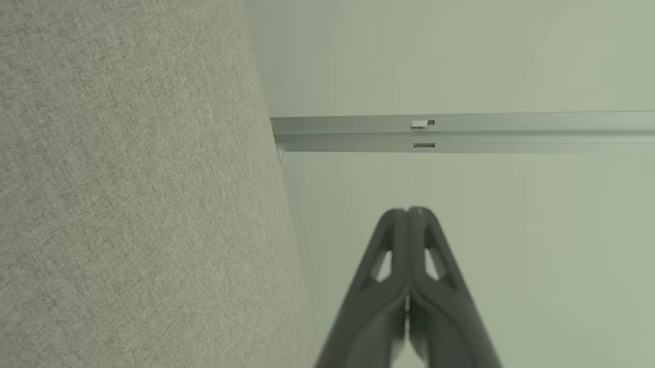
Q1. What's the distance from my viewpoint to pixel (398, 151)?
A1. 708 mm

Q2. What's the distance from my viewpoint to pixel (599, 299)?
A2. 744 mm

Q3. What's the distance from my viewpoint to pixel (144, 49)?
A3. 251 mm

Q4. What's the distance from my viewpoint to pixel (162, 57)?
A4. 266 mm

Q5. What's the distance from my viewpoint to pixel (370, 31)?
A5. 638 mm

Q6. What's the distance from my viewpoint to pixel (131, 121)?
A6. 240 mm

